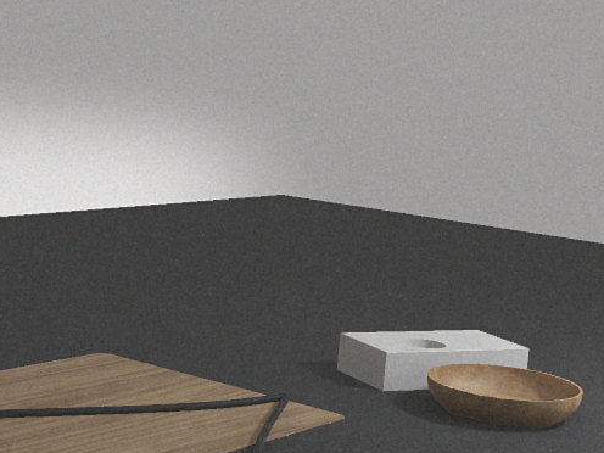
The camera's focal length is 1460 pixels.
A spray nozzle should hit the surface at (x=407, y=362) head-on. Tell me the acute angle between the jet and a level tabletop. ~0°.
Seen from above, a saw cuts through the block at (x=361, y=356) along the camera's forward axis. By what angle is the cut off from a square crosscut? ~29°.
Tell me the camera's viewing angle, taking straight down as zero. ~83°.
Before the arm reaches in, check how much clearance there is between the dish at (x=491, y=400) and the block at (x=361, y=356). ~1.4 cm.
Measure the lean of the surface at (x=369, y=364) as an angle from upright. ~0°.
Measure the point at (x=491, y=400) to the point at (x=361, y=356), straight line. ~13.4 cm.
